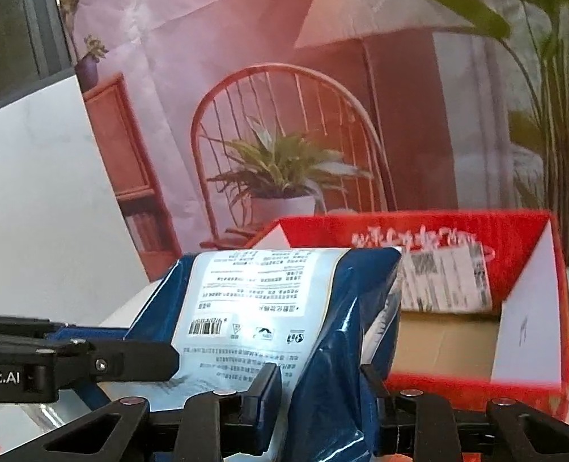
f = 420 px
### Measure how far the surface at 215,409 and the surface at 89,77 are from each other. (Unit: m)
Taking depth into account, the surface at 215,409 and the surface at 89,77 are 1.074 m apart.

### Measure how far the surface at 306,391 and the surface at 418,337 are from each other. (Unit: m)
Taking depth into account, the surface at 306,391 and the surface at 418,337 are 0.322 m apart.

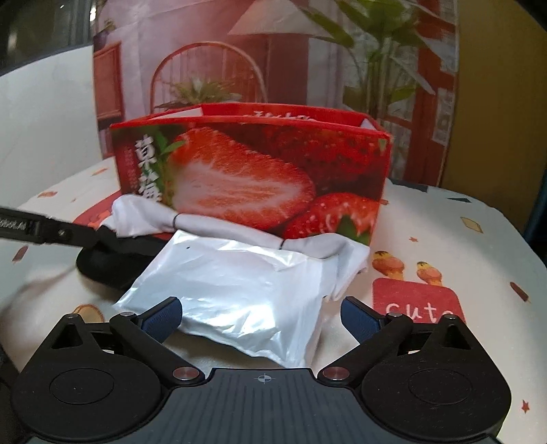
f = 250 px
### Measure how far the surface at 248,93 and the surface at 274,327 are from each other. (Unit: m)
Taking depth into account, the surface at 248,93 and the surface at 274,327 are 0.667 m apart.

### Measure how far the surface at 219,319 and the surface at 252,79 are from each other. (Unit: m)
Taking depth into account, the surface at 219,319 and the surface at 252,79 are 0.668 m apart.

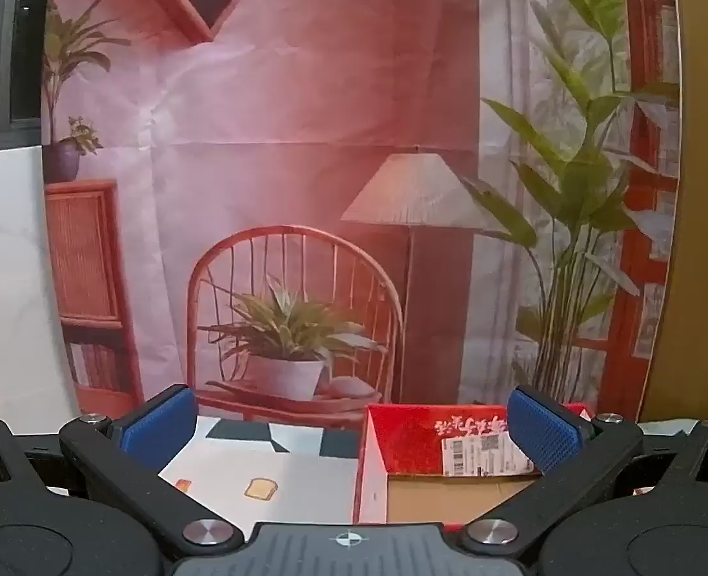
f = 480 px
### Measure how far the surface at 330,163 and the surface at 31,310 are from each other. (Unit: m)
Taking depth into account, the surface at 330,163 and the surface at 31,310 are 0.845 m apart.

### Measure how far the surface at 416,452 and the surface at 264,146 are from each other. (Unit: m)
Taking depth into account, the surface at 416,452 and the surface at 264,146 are 0.549 m apart.

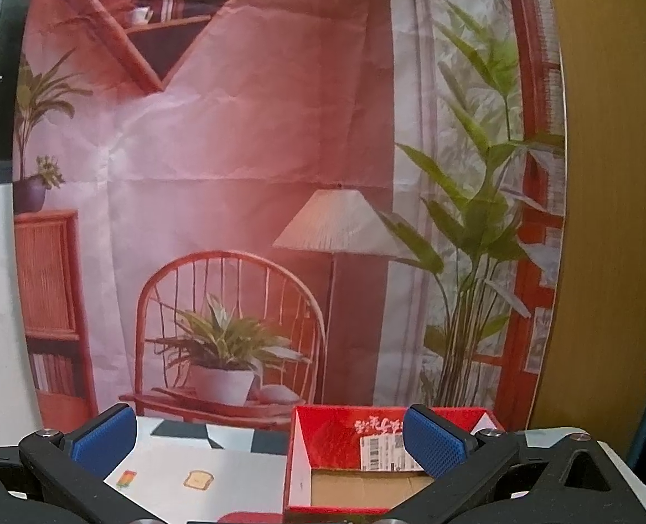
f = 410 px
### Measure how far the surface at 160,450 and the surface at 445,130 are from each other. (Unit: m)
Taking depth into account, the surface at 160,450 and the surface at 445,130 are 0.801 m apart.

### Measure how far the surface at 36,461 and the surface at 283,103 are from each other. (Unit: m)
Taking depth into account, the surface at 36,461 and the surface at 283,103 are 0.781 m apart.

